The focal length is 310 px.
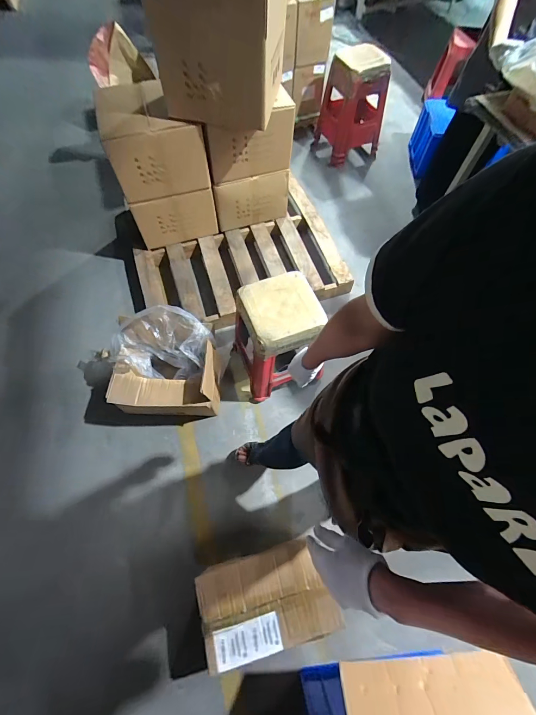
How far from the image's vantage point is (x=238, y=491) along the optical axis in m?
1.34

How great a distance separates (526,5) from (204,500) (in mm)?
2597

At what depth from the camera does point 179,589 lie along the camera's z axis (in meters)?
1.29

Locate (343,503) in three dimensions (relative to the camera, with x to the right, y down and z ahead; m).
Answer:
(0.131, 0.251, 0.532)

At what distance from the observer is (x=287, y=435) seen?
1155 millimetres

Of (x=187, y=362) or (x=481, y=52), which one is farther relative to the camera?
(x=481, y=52)

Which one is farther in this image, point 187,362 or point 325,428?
point 187,362

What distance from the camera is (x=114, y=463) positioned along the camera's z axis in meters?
1.44

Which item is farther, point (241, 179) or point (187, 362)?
point (241, 179)

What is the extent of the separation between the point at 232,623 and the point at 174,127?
1967mm

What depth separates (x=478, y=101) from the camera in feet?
4.79

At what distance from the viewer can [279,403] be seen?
5.136 ft

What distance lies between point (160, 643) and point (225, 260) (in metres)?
1.83

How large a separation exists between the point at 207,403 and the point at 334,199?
1.94 m

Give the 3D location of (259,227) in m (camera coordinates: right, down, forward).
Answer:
(-0.054, -0.837, 1.993)

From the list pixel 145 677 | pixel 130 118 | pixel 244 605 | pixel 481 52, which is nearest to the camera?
pixel 244 605

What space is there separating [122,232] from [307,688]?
95.05 inches

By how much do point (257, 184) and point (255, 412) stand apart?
1.30 m

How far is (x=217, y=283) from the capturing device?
1.76m

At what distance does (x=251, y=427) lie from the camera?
1497 mm

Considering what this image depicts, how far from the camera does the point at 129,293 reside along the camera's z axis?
223.1 cm

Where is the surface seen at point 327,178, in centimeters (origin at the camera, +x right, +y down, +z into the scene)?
(47.3, -142.2, 245.2)

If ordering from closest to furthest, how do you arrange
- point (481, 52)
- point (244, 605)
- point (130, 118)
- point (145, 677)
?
point (244, 605) < point (145, 677) < point (130, 118) < point (481, 52)
